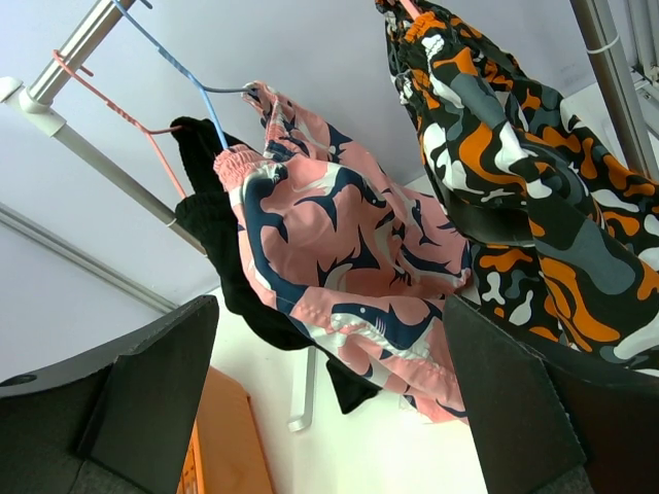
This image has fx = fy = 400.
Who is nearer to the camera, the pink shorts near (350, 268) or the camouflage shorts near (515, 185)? The camouflage shorts
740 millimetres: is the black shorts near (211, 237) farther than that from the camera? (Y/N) N
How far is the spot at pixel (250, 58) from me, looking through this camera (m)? 0.653 metres
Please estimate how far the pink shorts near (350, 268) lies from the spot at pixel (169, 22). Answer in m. 0.522 metres
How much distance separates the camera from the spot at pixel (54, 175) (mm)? 820 millimetres
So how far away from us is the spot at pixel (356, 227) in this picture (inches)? 14.4 inches
